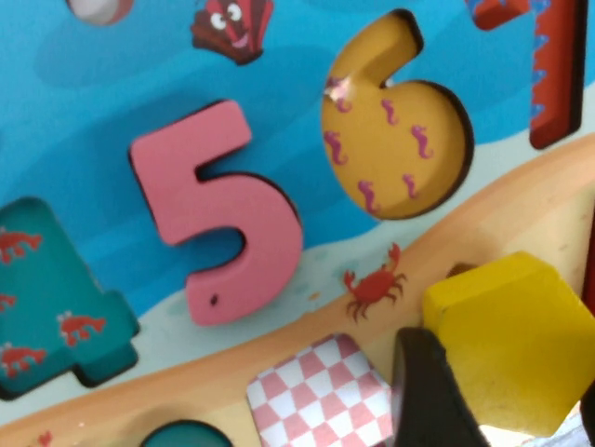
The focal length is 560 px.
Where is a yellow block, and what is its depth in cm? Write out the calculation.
Location: (515, 331)
Edge pixels: (479, 267), (563, 420)
Apparent span = sqrt((563 - 479)^2 + (420 - 267)^2) = 175 px
True span ≈ 3.6 cm
Distance = focal length * true span / apparent span = 560 * 3.6 / 175 = 11.5 cm
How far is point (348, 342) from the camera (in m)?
0.132
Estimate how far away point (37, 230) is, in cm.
11.6
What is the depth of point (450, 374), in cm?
9.2
